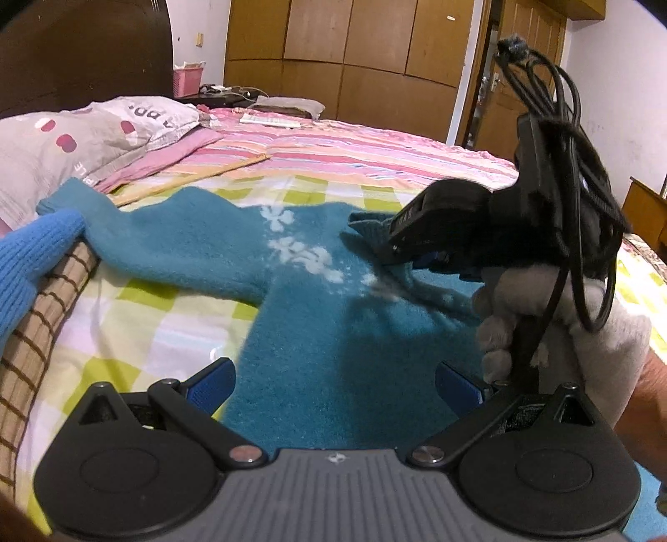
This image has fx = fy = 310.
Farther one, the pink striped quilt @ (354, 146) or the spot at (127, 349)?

the pink striped quilt @ (354, 146)

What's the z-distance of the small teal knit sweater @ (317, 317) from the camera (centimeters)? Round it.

approx. 21 centimeters

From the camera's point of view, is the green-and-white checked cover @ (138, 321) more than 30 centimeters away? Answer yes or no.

no

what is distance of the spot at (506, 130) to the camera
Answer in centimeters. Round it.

approx. 223 centimeters

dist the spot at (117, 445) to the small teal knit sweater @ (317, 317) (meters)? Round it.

approx. 0.17 meters

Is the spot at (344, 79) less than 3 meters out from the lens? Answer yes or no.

yes

